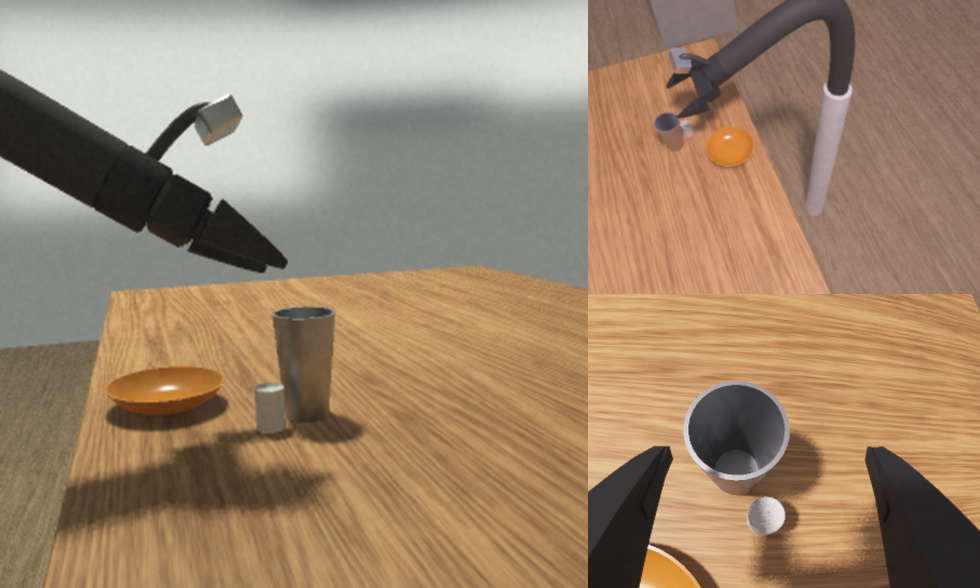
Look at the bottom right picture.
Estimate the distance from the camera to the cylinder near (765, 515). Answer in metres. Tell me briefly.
0.239m from the camera.
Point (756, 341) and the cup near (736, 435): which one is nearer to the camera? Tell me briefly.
Going with the cup near (736, 435).
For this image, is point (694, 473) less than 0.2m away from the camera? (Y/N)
N
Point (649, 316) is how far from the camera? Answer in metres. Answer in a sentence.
I'd say 0.336m.
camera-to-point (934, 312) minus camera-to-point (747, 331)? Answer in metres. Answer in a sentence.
My estimate is 0.065m.
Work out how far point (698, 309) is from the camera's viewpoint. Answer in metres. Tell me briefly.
Roughly 0.349m.
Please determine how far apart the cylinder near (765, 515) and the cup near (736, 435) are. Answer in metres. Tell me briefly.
Approximately 0.073m.
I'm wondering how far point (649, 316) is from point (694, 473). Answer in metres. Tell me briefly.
Best guess: 0.203m.
